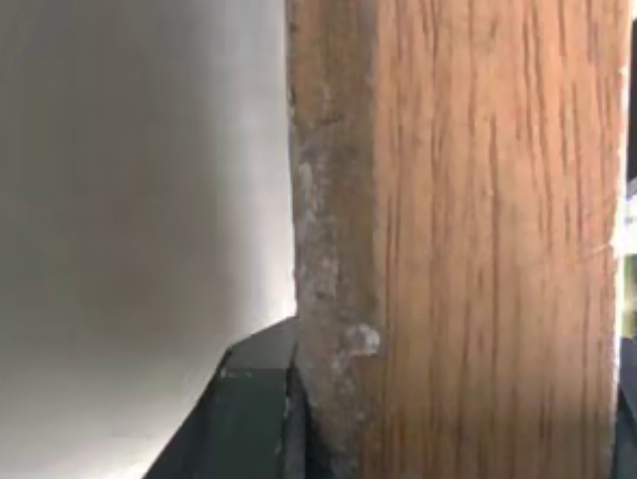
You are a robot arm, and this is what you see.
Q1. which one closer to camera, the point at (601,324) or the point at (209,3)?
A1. The point at (601,324).

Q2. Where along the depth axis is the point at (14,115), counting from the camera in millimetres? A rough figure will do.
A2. 120 millimetres.

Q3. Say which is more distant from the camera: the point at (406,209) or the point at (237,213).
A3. The point at (237,213).

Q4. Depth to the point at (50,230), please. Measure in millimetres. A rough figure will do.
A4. 125 millimetres.

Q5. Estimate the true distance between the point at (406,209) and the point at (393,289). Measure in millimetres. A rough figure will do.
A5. 6 millimetres.

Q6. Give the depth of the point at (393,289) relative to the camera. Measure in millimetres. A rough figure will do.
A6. 65 millimetres.

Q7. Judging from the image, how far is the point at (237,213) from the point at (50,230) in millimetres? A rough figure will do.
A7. 52 millimetres.

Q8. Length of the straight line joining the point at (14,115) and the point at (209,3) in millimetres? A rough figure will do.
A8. 55 millimetres.

